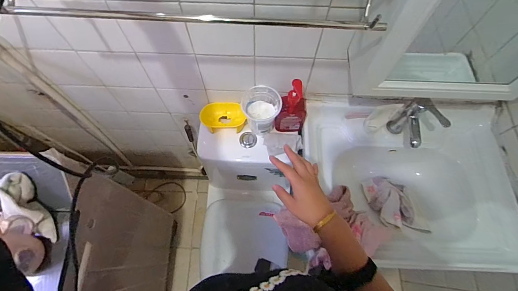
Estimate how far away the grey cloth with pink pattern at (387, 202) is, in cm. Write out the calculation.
Opposite edges: (376, 176), (399, 227)
True size ≈ 18.4 cm
Apparent size = √((399 - 376)² + (227 - 176)²) = 56 px
Focal length ≈ 270 px
Distance = focal length × true size / apparent size = 270 × 18.4 / 56 = 88.7 cm
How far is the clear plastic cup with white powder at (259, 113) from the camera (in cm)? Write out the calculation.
Opposite edges: (261, 85), (261, 134)
True size ≈ 15.5 cm
Apparent size = 134 - 85 = 49 px
Distance = focal length × true size / apparent size = 270 × 15.5 / 49 = 85.4 cm
